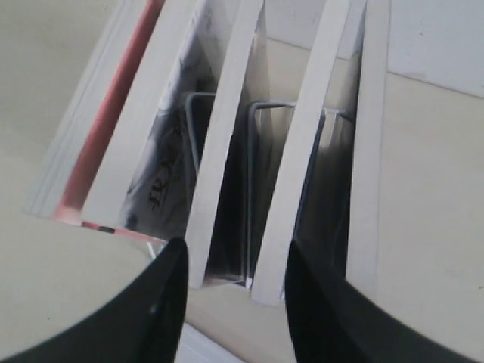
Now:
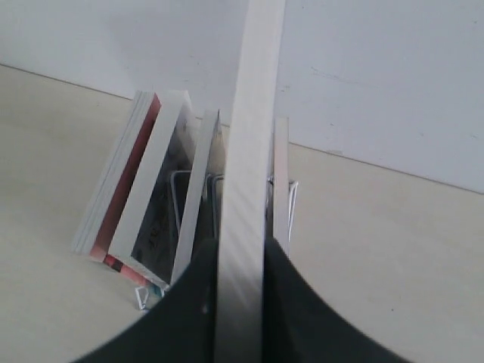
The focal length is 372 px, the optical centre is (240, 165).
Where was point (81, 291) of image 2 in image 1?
[84, 236]
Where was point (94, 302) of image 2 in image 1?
[100, 249]
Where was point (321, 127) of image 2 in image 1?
[404, 37]
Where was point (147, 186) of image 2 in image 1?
[144, 113]
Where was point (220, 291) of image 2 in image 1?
moved
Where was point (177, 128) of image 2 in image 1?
[196, 20]
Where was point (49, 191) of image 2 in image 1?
[46, 113]
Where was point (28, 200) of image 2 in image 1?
[22, 122]
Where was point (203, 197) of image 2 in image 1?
[235, 136]
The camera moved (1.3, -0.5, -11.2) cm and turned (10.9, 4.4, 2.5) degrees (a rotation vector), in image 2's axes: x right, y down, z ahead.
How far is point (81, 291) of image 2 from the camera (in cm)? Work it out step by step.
Same point in image 1: (84, 236)
Lens distortion: small
Without the rotation = (84, 236) rotated by (-10.9, -4.4, -2.5) degrees = (44, 326)
Shift in x = 44 - 81 = -37 px
Pixels from centre = 44 - 240 = -196 px
Depth = (focal length · move right - pixels from centre · move ahead) / shift = (372 · 1.3 - (-196) · (-11.2)) / (-37) = (483.6 - 2195.2) / (-37) = -1711.6 / (-37) = 46.3 cm
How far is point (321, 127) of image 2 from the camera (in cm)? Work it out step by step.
Same point in image 1: (404, 37)
Lens distortion: small
Without the rotation = (404, 37) rotated by (-10.9, -4.4, -2.5) degrees = (361, 109)
Shift in x = 361 - 321 = 40 px
Pixels from centre = 361 - 240 = 121 px
Depth = (focal length · move right - pixels from centre · move ahead) / shift = (372 · 1.3 - 121 · (-11.2)) / 40 = (483.6 - (-1355.2)) / 40 = 1838.8 / 40 = 46.0 cm
